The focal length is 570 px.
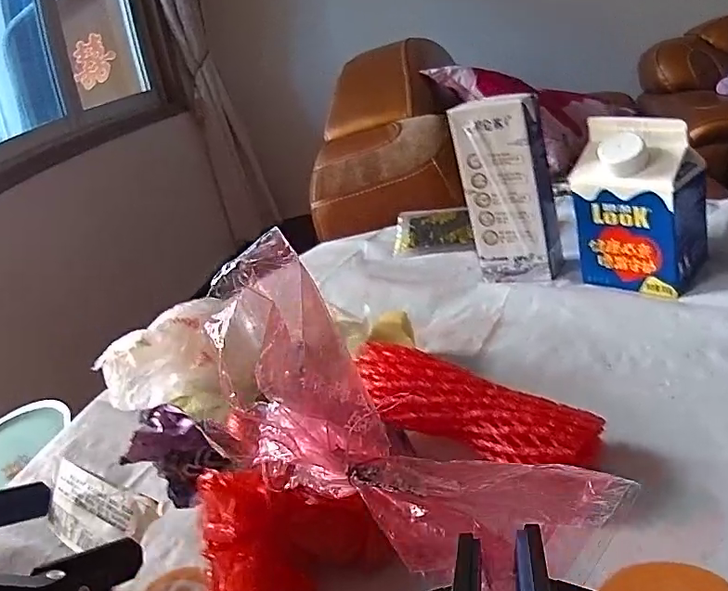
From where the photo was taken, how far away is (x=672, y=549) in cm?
16.4

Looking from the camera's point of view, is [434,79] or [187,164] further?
[187,164]

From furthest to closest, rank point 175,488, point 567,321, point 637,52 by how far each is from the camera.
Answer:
point 637,52 → point 567,321 → point 175,488

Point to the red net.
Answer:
[479,406]

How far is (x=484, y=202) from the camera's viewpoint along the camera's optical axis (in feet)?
1.294

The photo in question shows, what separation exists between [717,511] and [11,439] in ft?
2.021

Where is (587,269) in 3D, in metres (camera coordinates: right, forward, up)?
(0.150, 0.369, 0.021)

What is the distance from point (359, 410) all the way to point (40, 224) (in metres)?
1.862

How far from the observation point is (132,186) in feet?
6.981

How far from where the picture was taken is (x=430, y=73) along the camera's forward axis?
1565 mm

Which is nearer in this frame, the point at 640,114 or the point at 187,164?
the point at 640,114

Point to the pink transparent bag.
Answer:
[348,444]

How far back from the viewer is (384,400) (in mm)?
246

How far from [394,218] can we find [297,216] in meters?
1.729

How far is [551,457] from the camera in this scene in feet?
0.660

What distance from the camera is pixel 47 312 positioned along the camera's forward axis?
64.06 inches

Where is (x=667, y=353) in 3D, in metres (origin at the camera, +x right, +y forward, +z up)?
(0.159, 0.273, -0.027)

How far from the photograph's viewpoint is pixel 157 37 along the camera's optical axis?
2.384m

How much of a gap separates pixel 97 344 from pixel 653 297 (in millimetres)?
1868
